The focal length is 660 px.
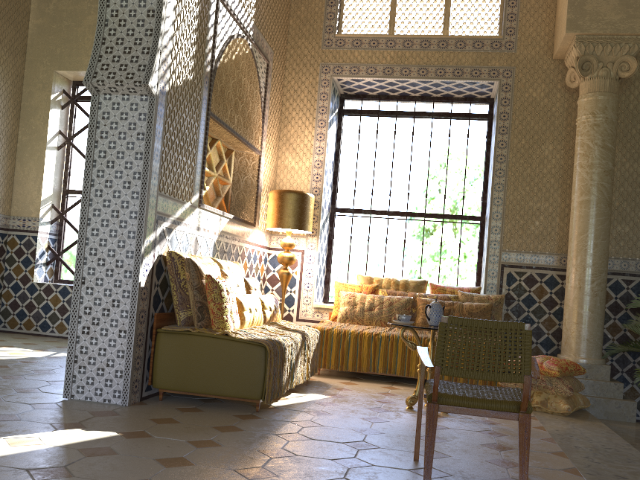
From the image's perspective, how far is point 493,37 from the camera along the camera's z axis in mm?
11077

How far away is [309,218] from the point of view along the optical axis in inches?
413

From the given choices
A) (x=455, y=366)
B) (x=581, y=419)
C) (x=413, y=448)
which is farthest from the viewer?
(x=581, y=419)

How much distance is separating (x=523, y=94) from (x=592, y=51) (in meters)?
1.35

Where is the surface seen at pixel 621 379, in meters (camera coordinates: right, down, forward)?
(4.75, 2.19, 10.29)

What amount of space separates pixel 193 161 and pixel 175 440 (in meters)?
3.62

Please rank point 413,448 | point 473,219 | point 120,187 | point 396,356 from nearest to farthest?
point 413,448 → point 120,187 → point 396,356 → point 473,219

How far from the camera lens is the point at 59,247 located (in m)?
12.9

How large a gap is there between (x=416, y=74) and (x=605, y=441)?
6.84 metres

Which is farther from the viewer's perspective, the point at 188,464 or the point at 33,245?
the point at 33,245

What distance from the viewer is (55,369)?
8386mm

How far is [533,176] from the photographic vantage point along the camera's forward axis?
35.4 ft

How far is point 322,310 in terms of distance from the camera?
36.8ft

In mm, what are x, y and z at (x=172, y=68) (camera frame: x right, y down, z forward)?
(-1567, -1821, 7068)

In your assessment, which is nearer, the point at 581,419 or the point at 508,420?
the point at 508,420

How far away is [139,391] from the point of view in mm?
6729

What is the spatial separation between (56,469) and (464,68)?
9138mm

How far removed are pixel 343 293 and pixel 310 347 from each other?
2021 mm

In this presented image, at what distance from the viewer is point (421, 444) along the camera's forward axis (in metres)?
5.84

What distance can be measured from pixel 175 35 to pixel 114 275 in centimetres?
263

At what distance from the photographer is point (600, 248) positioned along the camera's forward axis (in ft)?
31.7

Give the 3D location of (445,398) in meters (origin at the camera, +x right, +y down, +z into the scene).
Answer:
(0.90, 1.14, 4.68)

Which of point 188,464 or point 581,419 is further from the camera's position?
point 581,419
